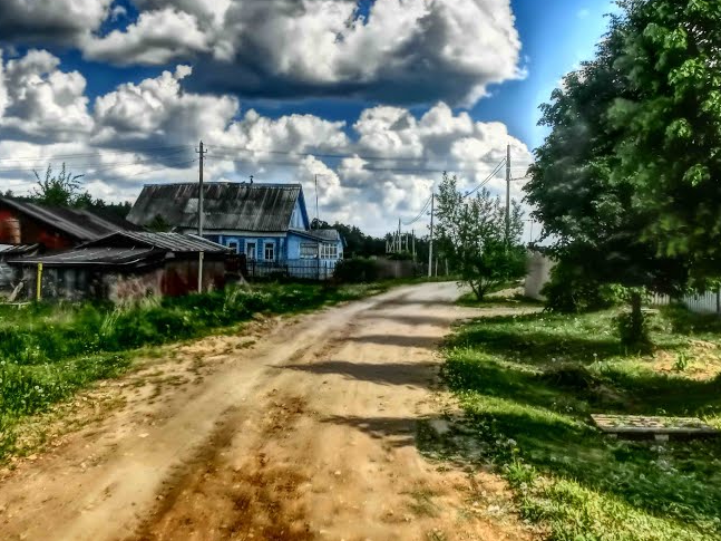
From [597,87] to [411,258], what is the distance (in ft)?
159

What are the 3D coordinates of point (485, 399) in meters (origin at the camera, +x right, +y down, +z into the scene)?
(2.09, 2.15, 10.64)

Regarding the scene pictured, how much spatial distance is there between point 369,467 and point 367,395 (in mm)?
3403

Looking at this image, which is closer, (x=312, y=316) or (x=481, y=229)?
(x=312, y=316)

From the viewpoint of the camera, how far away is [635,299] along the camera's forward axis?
15365mm

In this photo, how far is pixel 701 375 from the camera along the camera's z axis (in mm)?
12656

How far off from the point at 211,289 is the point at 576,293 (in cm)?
1503

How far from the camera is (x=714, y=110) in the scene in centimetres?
1066

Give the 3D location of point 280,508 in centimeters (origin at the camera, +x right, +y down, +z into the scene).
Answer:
(-80, 233, 628)

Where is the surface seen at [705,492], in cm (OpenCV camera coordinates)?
(383, 244, 714)

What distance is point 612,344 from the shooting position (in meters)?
16.3

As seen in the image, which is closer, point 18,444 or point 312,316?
point 18,444

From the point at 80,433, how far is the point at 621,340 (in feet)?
41.7

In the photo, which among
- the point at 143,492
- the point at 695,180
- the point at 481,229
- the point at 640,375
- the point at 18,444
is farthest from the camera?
the point at 481,229

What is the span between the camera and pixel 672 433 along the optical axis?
909cm

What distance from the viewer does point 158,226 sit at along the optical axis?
48863 mm

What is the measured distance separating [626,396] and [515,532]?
22.3ft

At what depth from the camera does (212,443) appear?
815 centimetres

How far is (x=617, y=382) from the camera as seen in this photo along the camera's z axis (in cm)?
1260

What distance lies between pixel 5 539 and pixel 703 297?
2048cm

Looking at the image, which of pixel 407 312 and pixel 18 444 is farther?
pixel 407 312

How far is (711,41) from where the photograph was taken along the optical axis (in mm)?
11188

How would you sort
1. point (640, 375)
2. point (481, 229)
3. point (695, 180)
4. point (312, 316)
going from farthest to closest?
point (481, 229), point (312, 316), point (640, 375), point (695, 180)
